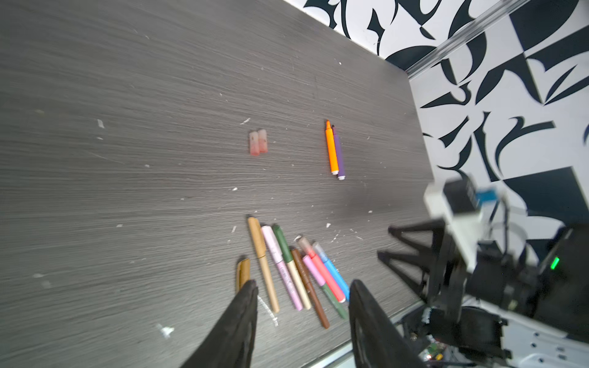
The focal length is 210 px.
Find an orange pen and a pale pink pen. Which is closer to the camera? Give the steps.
Orange pen: at (328, 129), depth ≈ 46.5 cm
Pale pink pen: at (267, 230), depth ≈ 32.6 cm
Compare the depths: 32.6 < 46.5
Answer: pale pink pen
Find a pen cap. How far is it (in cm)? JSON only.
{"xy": [287, 256], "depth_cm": 33.3}
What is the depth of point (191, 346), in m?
0.250
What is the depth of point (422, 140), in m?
0.749
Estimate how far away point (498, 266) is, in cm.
23.4
